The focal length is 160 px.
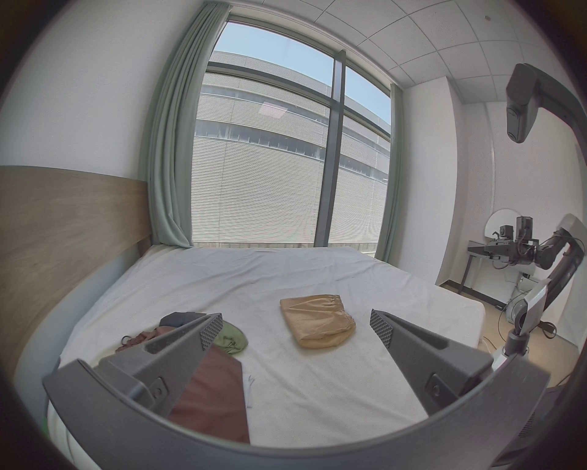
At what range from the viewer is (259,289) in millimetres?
711

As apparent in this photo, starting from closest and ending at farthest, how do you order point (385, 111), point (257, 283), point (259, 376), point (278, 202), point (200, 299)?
1. point (259, 376)
2. point (200, 299)
3. point (257, 283)
4. point (278, 202)
5. point (385, 111)

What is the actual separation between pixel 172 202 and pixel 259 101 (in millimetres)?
1191

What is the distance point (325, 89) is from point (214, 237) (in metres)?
2.030

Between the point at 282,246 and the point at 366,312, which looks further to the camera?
the point at 282,246

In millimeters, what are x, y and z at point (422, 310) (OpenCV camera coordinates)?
(649, 375, 606)

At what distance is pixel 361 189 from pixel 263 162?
122.6 centimetres

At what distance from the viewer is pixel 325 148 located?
5.314ft

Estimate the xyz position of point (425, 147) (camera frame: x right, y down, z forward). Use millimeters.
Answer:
(1711, -1134, 1502)

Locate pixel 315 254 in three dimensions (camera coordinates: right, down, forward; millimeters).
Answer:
(198, 170, 1391)

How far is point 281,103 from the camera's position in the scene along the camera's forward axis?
1295 millimetres

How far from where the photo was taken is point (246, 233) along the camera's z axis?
4.630ft

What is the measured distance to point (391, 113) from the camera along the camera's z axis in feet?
5.628

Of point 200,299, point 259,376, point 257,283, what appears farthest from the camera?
point 257,283

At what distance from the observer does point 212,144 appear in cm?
111.8

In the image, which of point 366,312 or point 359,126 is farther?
point 359,126

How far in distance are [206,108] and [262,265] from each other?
4.498 ft

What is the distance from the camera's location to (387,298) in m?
0.727

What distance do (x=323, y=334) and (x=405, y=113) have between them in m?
2.864

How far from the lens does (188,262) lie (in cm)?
83.4

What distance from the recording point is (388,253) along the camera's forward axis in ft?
6.564

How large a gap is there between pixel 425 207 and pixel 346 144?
1.248 m
